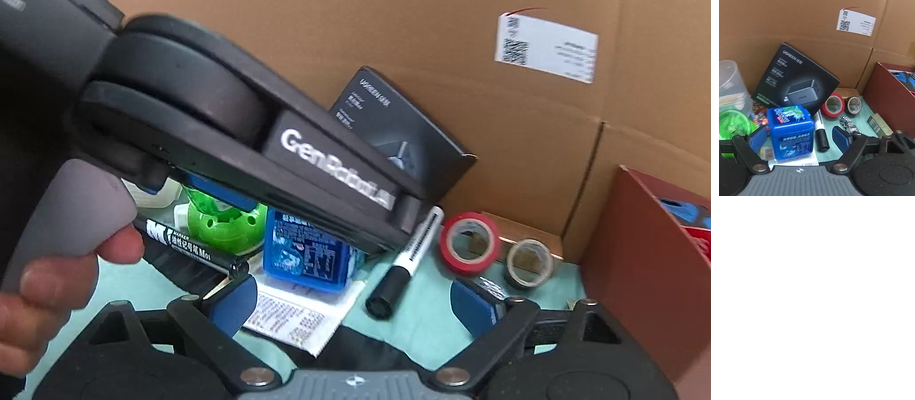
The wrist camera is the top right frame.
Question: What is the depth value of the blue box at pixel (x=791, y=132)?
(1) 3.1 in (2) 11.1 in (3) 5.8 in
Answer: 3

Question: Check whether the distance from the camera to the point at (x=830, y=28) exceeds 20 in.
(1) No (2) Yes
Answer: 1

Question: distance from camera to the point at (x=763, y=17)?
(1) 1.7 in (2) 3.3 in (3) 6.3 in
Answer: 3

